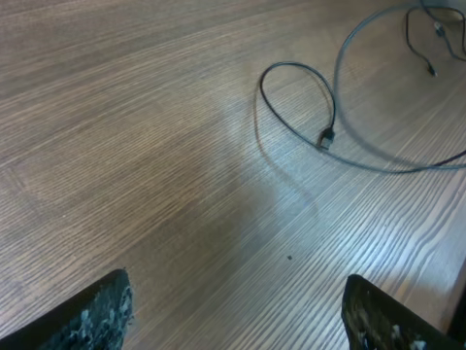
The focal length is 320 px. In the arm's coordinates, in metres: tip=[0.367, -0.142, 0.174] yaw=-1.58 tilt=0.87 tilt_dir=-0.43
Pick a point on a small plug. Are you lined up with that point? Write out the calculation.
Small plug: at (325, 140)
Spot straight below the gripper: (136, 280)
Offset right in the image: about 0.219 m
Offset up in the image: about 0.175 m
Image right, in the arm's axes = (cos(yaw), sin(yaw)) = (cos(-1.58), sin(-1.58)) = (-0.009, -1.000)
Image up, in the arm's axes = (-sin(yaw), cos(yaw)) = (1.000, -0.009)
Move = offset right * image right + offset up * image up = 0.219 * (-0.009, -1.000) + 0.175 * (1.000, -0.009) = (0.173, -0.221) m
Target = tip + move = (0.367, -0.142) + (0.173, -0.221) = (0.540, -0.363) m
Distance to move = sqrt(0.173^2 + (-0.221)^2) = 0.281 m
Lined up (within 0.02 m)? 0.281 >= 0.02, so no
